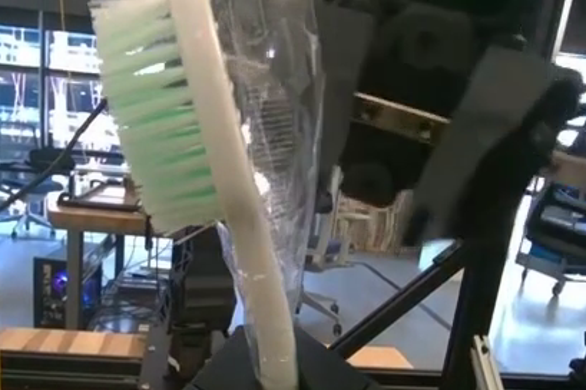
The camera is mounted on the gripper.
the white toothbrush at (247, 281) sideways correction: 0.7 cm to the left
Tool tip up/down in camera frame to the white toothbrush at (247, 281): Up
